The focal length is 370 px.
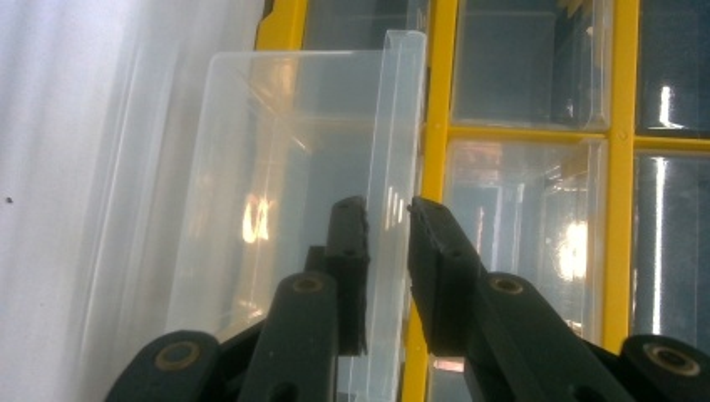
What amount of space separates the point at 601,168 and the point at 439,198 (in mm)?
85

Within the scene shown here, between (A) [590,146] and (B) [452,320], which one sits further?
(A) [590,146]

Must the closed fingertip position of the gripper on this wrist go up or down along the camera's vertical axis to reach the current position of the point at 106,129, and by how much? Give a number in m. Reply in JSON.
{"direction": "up", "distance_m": 0.032}

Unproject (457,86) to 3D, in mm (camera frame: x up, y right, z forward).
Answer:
(68, 61, 215)

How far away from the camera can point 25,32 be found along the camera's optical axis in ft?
0.330

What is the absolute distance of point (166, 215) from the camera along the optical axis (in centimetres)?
16.3

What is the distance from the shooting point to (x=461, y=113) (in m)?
0.213

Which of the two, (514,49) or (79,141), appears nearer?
(79,141)

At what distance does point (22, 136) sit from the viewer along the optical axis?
0.334 ft

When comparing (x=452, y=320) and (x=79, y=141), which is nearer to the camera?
(x=452, y=320)

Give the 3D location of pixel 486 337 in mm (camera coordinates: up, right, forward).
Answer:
(-23, 22, 61)

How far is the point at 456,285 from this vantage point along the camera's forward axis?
0.071m

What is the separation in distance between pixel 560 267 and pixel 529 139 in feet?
0.235

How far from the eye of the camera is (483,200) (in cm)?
20.7

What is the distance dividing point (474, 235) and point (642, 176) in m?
0.094

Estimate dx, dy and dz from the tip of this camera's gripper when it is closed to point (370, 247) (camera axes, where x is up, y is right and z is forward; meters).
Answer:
(-0.005, -0.005, -0.024)

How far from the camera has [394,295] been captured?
0.289 feet

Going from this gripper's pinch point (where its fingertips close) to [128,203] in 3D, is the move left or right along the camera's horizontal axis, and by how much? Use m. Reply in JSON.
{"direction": "left", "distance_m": 0.097}

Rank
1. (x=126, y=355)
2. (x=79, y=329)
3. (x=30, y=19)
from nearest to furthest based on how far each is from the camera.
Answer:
(x=30, y=19) → (x=79, y=329) → (x=126, y=355)

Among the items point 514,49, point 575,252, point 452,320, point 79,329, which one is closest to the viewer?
point 452,320

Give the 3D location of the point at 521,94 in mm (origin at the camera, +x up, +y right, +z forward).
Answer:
(61, 97, 209)

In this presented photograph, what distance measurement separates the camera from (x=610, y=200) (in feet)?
0.605

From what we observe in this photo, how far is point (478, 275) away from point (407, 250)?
21mm

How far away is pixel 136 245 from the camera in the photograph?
0.482ft

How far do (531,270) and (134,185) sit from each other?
0.197 meters

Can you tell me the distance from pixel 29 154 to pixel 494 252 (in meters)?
0.202

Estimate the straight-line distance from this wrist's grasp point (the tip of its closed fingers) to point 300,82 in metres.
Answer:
0.057
